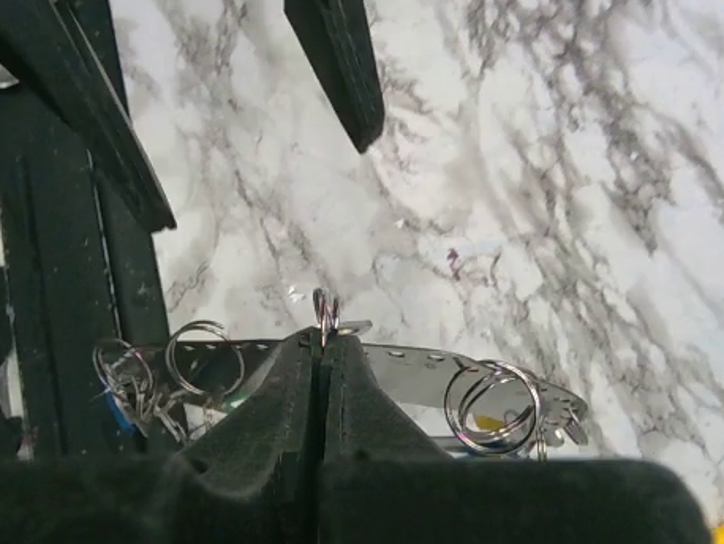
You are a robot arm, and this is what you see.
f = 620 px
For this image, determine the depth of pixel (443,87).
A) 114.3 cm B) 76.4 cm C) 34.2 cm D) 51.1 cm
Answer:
D
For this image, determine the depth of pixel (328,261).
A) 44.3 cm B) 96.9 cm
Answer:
A
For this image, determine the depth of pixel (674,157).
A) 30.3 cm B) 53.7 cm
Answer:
B
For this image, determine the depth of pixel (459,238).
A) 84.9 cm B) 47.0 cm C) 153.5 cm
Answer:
B
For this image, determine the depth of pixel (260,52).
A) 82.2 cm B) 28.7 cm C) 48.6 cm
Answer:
C
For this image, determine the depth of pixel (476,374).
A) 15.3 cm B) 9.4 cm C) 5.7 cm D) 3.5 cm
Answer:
A
